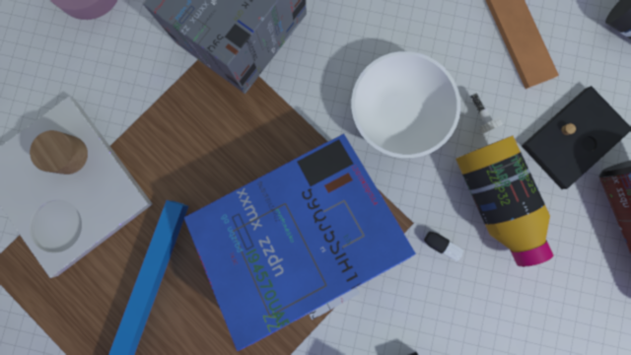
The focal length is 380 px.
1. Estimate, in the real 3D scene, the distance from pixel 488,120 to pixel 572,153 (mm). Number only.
83
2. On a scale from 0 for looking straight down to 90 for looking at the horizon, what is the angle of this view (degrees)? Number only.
5
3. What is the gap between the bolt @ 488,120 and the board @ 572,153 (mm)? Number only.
28
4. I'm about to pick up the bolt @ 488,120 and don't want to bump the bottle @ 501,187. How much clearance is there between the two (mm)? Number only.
11
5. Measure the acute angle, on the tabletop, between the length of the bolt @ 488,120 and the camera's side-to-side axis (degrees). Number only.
63
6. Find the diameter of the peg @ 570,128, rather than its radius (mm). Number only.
9
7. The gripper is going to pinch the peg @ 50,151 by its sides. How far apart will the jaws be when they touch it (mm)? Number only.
36
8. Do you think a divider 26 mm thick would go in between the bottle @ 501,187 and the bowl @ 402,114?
no
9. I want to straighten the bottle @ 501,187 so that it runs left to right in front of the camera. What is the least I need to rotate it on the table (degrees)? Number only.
68
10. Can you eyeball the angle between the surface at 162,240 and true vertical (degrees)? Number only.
90
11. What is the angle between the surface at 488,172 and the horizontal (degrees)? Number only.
35
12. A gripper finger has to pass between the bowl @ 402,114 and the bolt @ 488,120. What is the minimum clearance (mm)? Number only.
24
